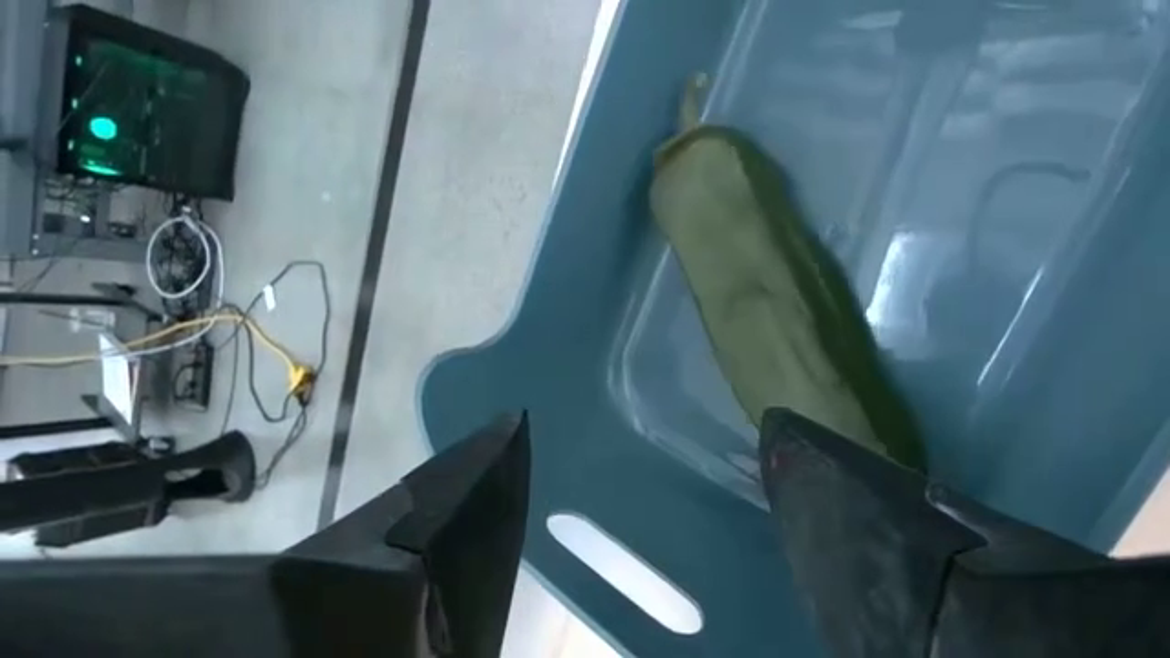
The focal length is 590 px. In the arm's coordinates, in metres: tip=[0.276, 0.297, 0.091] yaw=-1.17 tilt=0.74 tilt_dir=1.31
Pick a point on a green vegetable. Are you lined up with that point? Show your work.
Green vegetable: pixel (787, 339)
Spot straight below the gripper: (794, 414)
Gap right in the image: about 0.008 m
Gap up in the image: about 0.021 m
Image right, in the arm's axes = (cos(yaw), sin(yaw)) = (cos(-1.17), sin(-1.17)) = (0.390, -0.921)
Image up, in the arm's axes = (-sin(yaw), cos(yaw)) = (0.921, 0.390)
Move = gap right * image right + gap up * image up = 0.008 * (0.390, -0.921) + 0.021 * (0.921, 0.390) = (0.022, 0.001) m
Goal = tip + move = (0.276, 0.297) + (0.022, 0.001) = (0.298, 0.298) m
Distance to move = sqrt(0.022^2 + 0.001^2) = 0.022 m
Lined up (within 0.02 m)? 0.022 >= 0.02, so no
